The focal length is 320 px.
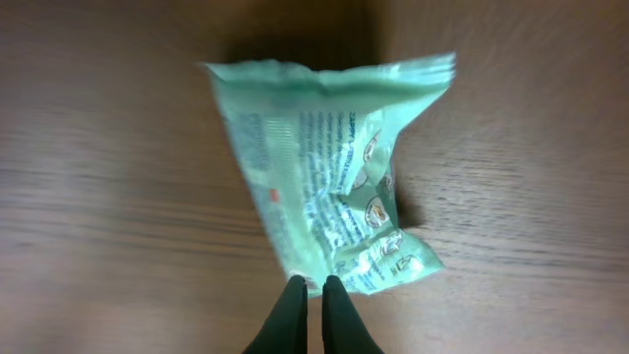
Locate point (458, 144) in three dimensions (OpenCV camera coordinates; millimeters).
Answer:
(64, -14, 140)

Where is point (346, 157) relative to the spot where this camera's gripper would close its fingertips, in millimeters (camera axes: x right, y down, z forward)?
(12, -41, 19)

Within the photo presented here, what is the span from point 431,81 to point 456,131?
27 millimetres

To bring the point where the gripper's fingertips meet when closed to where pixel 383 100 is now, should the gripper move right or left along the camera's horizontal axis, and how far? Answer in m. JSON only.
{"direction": "right", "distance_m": 0.026}

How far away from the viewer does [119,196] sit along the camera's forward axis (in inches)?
6.48

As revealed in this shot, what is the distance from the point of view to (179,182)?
0.16 meters

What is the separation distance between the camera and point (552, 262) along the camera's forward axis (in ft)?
0.58

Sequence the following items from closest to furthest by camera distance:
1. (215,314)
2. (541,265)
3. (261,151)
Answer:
1. (261,151)
2. (541,265)
3. (215,314)

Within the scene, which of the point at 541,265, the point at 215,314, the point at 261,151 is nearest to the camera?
the point at 261,151

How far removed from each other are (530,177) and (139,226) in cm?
20.2

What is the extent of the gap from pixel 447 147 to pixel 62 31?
16.3cm

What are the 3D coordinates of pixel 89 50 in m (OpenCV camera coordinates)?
(-0.087, -0.049, 0.124)

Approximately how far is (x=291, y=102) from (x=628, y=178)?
15.9 centimetres

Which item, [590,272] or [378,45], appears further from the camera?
[590,272]

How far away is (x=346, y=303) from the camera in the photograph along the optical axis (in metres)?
0.07

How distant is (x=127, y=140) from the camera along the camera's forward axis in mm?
146

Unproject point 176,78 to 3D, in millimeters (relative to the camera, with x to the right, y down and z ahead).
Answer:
(-55, -40, 129)

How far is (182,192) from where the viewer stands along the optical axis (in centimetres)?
16.1

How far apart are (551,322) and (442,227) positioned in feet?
0.39

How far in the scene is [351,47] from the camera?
120 millimetres

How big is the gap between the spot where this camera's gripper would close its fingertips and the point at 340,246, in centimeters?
4.8

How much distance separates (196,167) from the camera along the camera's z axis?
0.15 meters

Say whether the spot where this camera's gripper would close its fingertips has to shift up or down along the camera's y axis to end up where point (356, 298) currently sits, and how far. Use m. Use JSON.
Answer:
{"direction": "down", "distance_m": 0.042}

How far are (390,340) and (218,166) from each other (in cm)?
17.5

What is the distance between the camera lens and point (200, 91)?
0.431 feet

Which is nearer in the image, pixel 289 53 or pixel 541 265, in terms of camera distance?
pixel 289 53

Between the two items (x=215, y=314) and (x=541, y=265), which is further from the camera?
(x=215, y=314)
